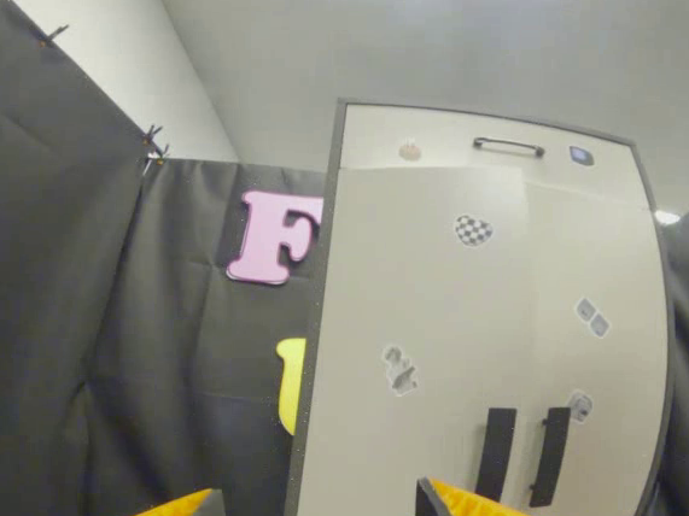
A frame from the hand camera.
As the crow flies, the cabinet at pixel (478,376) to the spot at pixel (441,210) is 22.1 cm.
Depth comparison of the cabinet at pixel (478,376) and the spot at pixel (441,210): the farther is the spot at pixel (441,210).
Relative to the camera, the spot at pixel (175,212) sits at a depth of 112.8 cm.
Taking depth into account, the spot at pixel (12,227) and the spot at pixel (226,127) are 221.3 cm apart.
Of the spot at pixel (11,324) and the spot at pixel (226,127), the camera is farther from the spot at pixel (226,127).
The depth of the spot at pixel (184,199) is 115.6 cm.
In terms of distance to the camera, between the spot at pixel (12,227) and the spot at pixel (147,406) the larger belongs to the spot at pixel (147,406).
